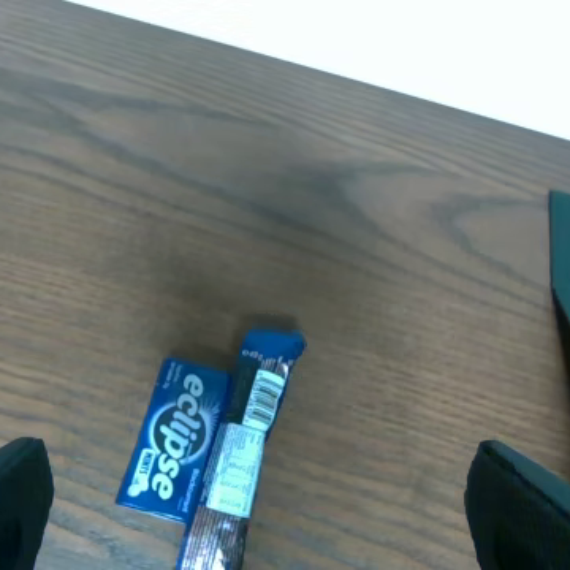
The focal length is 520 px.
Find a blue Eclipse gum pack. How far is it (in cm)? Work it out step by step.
Position in the image: (162, 482)
Opposite edges: (153, 513), (198, 366)
Size in the image = √((198 − 153)² + (513 − 366)²) = 154 px
Physical size ≈ 7.4 cm
Depth = focal length × physical size / size in the image = 520 × 7.4 / 154 = 25.0 cm
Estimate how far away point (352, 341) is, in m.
0.31
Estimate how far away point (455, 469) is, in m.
0.29
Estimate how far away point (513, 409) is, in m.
0.31
